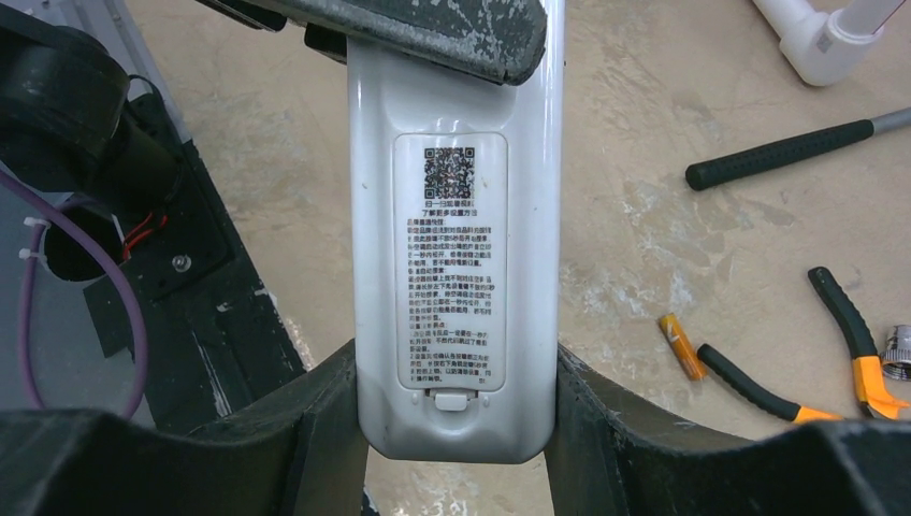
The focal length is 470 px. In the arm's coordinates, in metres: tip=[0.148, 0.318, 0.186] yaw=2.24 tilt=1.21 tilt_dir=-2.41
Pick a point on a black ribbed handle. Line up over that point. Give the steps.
Black ribbed handle: at (732, 167)
Where the gripper would land: (458, 346)
Gap right in the image ≈ 0.168 m
Gap up in the image ≈ 0.153 m
Image right, in the arm's axes = (cos(yaw), sin(yaw)) = (cos(2.24), sin(2.24)) = (-0.620, 0.784)
Image up, in the arm's axes = (-sin(yaw), cos(yaw)) = (-0.784, -0.620)
Move = gap right × image right + gap up × image up = 0.168 × (-0.620, 0.784) + 0.153 × (-0.784, -0.620) = (-0.224, 0.037) m
Goal = tip + move = (0.148, 0.318) + (-0.224, 0.037) = (-0.076, 0.355) m
Distance to move = √((-0.224)² + 0.037²) = 0.227 m
Lined up before moving (within 0.02 m)? 0.227 ≥ 0.02, so no
